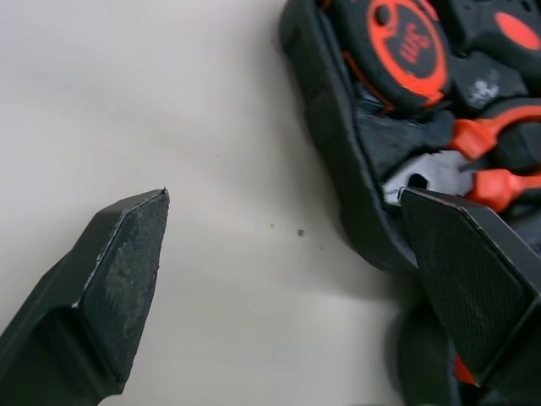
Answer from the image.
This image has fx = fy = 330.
Depth of the spot at pixel column 503, row 189 from the viewer, in centimeters? Tell me briefly. Maybe 14.1 cm.
Is the spot at pixel column 303, row 116 nearer the camera than the spot at pixel column 472, row 205 is? No.
Distance from the spot at pixel column 401, row 168 to the spot at pixel column 503, row 189, in centimeters? Tell me briefly. Approximately 5.2 cm.
Checking: how far is the spot at pixel column 421, row 275 from my camera right now, in centimeters? Tell me briefly. Its depth is about 8.9 cm.
